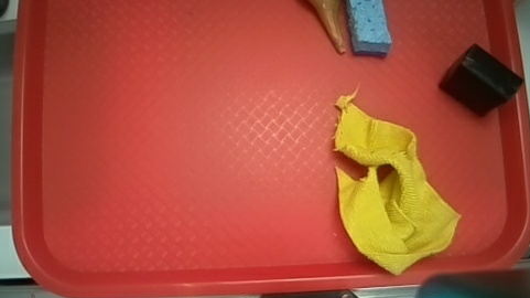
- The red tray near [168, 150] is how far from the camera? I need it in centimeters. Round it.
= 29
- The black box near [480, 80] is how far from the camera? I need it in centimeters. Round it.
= 26
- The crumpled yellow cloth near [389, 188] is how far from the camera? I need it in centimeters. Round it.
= 27
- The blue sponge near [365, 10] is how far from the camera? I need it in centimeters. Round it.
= 28
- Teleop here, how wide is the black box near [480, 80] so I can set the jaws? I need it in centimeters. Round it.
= 5
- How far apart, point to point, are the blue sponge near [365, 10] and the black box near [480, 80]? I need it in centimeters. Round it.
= 10
